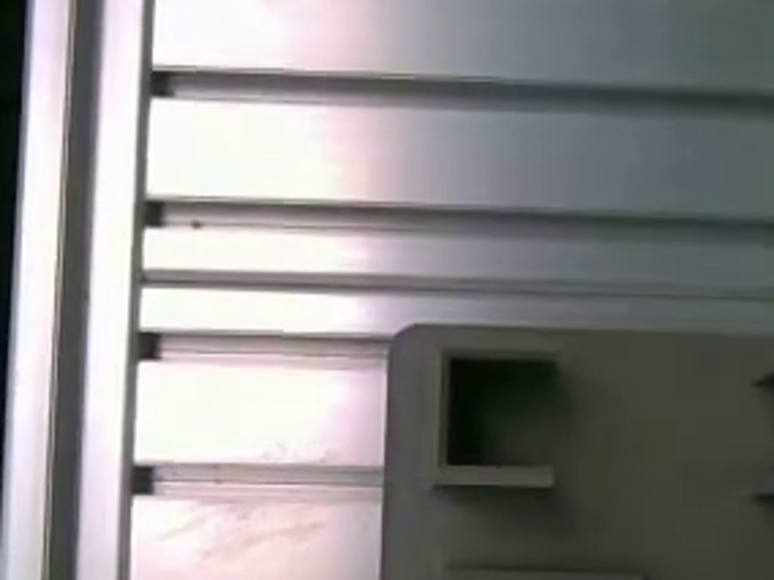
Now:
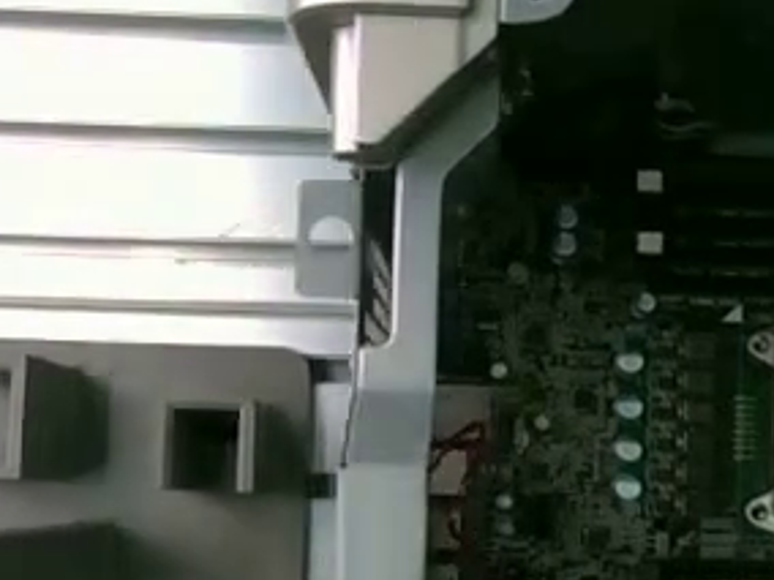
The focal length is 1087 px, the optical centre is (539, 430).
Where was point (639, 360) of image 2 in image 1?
out of view
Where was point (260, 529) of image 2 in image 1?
out of view
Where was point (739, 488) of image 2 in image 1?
out of view
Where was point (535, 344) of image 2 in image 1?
out of view
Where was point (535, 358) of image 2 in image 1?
out of view
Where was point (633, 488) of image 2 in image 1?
out of view
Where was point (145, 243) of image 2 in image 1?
out of view
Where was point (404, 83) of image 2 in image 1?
out of view
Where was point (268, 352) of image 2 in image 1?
out of view
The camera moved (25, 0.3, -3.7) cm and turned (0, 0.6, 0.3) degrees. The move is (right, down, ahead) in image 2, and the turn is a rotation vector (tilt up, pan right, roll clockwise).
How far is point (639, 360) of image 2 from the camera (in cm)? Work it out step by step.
Match in image 1: out of view, so can't triangulate
Depth by eye ≈ 35.2 cm
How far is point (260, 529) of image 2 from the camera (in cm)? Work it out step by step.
Match in image 1: out of view, so can't triangulate
Depth by eye ≈ 36.5 cm
